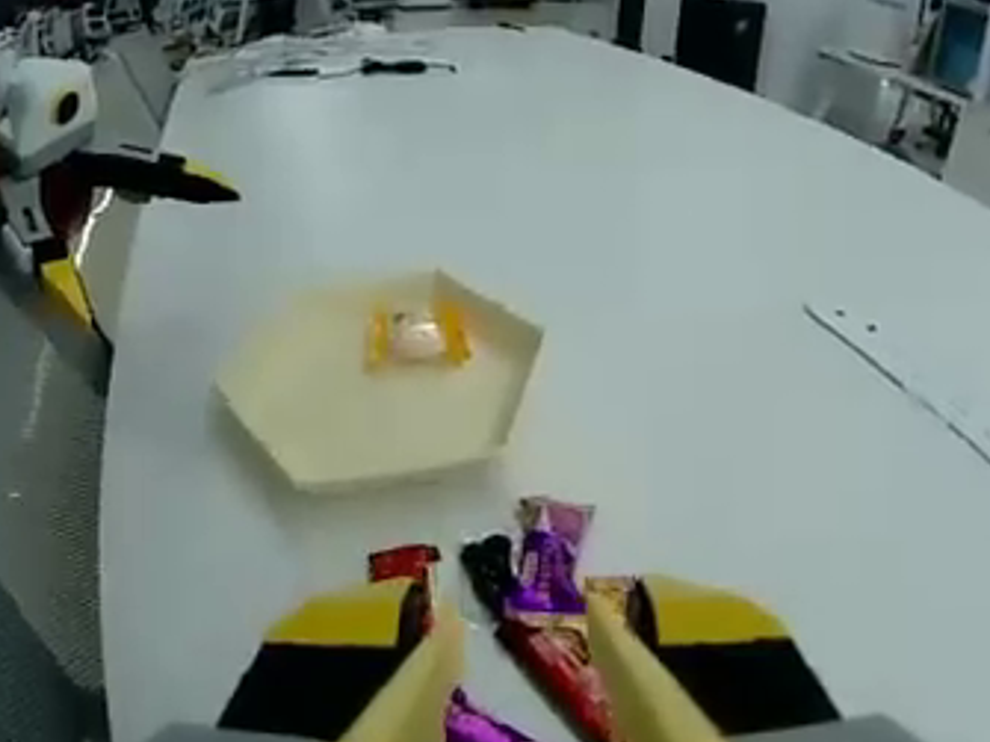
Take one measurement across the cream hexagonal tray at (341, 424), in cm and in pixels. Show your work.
Physical size ≈ 21.0 cm
Opposite edges: (228, 405), (535, 356)
Apparent size = sqrt((535 - 228)^2 + (405 - 356)^2) = 311 px
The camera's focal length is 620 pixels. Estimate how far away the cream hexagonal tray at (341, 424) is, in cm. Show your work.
Depth = focal length * physical size / apparent size = 620 * 21.0 / 311 = 41.9 cm
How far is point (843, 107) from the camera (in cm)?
285.1
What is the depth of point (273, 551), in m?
0.301
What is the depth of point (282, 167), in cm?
76.0
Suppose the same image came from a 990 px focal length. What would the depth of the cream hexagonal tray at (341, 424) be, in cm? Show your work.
Depth = focal length * physical size / apparent size = 990 * 21.0 / 311 = 66.8 cm
